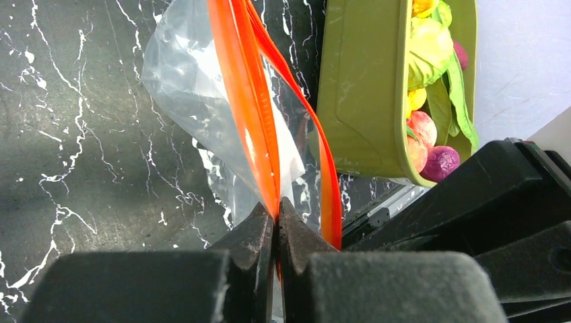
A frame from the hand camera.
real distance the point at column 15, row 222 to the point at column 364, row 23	43.4 cm
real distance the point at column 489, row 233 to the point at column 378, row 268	13.0 cm
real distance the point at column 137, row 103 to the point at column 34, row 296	29.7 cm
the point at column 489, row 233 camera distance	13.1 cm
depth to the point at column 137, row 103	29.5 cm
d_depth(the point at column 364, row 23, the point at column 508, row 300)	27.9 cm
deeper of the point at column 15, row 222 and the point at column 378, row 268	The point at column 15, row 222
